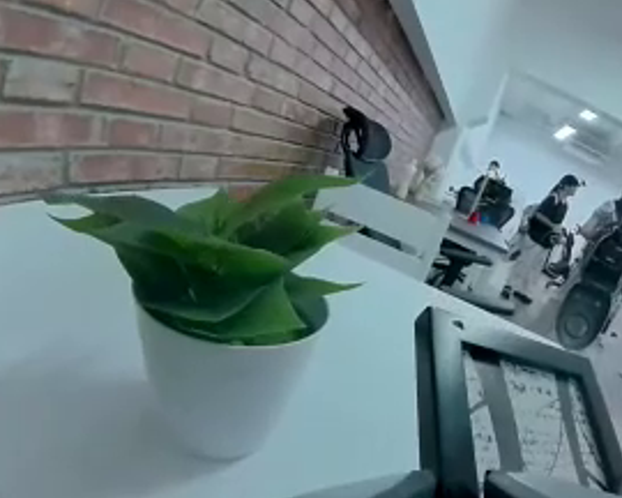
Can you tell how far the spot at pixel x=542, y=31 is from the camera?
2.267 meters
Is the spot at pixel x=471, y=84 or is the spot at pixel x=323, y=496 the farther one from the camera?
the spot at pixel x=471, y=84
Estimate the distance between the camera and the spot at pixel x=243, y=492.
0.185 meters
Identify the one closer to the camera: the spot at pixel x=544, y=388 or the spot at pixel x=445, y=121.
the spot at pixel x=544, y=388
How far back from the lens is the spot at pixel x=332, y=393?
0.288 meters
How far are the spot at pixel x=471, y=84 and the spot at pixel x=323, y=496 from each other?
2.770 meters
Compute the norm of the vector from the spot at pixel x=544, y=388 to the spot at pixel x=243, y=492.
0.178 meters
